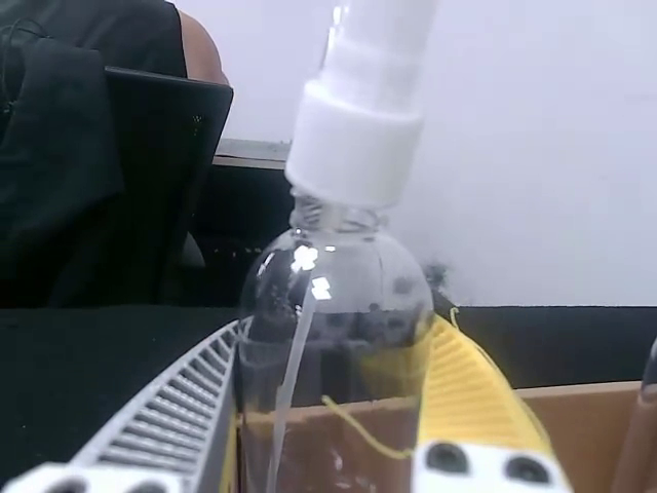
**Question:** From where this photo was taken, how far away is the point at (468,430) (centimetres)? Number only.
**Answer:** 8.7

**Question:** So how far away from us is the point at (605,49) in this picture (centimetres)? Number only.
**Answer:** 73.8

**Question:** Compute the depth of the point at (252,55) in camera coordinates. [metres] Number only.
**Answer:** 1.488

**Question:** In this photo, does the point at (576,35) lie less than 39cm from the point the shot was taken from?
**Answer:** no

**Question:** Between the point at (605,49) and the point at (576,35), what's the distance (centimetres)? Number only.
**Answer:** 6.9

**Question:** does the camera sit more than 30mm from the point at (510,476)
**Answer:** yes

